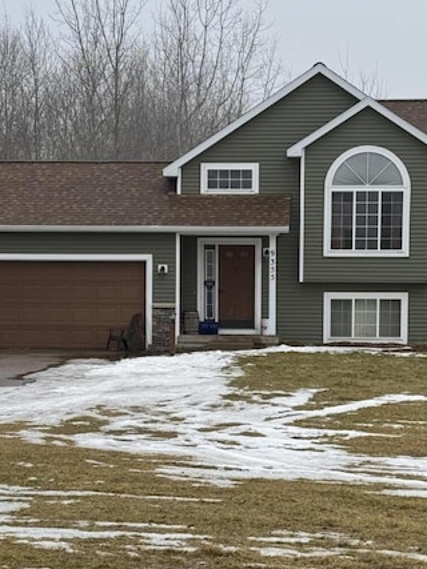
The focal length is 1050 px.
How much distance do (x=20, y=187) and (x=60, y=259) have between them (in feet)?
9.13

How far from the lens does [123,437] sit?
35.1ft

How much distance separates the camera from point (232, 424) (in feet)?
38.8

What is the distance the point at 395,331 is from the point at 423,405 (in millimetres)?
10786

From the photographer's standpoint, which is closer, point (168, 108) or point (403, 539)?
point (403, 539)

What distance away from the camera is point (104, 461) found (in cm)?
901

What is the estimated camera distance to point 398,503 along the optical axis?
728cm

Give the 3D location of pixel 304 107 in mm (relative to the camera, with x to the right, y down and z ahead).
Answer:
(2108, -4064, 24656)

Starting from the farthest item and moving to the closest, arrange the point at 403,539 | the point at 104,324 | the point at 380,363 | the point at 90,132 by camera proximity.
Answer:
the point at 90,132 > the point at 104,324 > the point at 380,363 > the point at 403,539

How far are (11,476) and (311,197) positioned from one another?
54.8ft

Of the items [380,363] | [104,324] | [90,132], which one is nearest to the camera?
[380,363]

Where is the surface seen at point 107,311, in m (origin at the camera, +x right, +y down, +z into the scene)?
(-2.40, 0.61, 23.97)

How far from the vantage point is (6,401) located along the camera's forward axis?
1392 cm

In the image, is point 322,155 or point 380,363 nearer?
point 380,363

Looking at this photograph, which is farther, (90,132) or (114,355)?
(90,132)

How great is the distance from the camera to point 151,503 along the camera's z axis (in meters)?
7.16

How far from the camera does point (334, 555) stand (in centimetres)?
573

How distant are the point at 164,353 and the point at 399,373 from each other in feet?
20.4

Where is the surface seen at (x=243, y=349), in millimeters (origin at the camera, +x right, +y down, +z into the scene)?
(647, 1410, 22675)

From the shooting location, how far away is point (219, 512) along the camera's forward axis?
272 inches

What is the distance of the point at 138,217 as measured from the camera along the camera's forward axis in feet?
78.4

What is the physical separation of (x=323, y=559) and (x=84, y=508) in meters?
1.94

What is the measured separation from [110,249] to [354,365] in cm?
749
